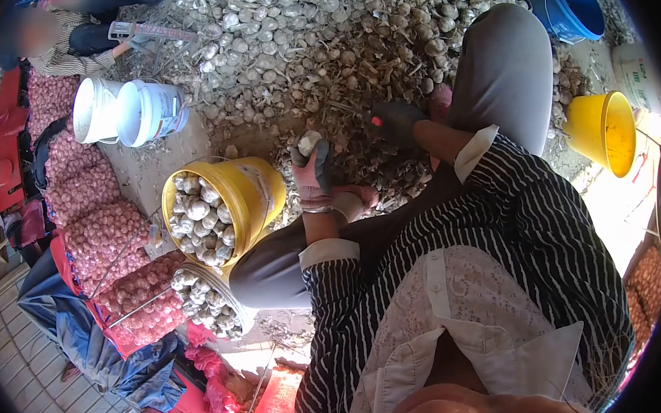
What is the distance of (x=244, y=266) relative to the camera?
47.8 cm

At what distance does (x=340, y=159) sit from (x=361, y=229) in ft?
0.922

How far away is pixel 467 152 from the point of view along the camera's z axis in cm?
30.5

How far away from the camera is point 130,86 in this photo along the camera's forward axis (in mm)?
538

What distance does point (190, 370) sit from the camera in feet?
6.680

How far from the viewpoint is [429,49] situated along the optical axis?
46.9 centimetres

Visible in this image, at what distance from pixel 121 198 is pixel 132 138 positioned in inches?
33.95

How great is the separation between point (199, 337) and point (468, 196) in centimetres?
187.0

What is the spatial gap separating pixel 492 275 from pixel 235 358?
76.18 inches

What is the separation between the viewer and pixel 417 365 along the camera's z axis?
169 millimetres

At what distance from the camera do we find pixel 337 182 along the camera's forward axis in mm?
733

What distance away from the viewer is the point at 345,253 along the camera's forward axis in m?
0.433

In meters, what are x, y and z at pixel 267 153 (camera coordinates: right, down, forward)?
(-0.224, -0.191, 0.814)

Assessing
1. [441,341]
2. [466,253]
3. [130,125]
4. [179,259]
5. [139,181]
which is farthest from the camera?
[139,181]

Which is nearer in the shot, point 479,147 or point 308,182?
point 479,147

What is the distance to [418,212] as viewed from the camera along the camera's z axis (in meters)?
0.406

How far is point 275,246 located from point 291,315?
2.458 ft

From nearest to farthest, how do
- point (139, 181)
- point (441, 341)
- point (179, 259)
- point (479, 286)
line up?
point (441, 341) < point (479, 286) < point (179, 259) < point (139, 181)

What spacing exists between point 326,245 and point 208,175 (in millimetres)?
324

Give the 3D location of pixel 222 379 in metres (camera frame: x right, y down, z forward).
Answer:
(-0.948, 1.599, 1.567)

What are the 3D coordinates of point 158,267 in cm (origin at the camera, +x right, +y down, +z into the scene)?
(-71.5, 26.4, 77.7)

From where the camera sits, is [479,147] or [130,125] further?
[130,125]

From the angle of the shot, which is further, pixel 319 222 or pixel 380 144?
pixel 380 144
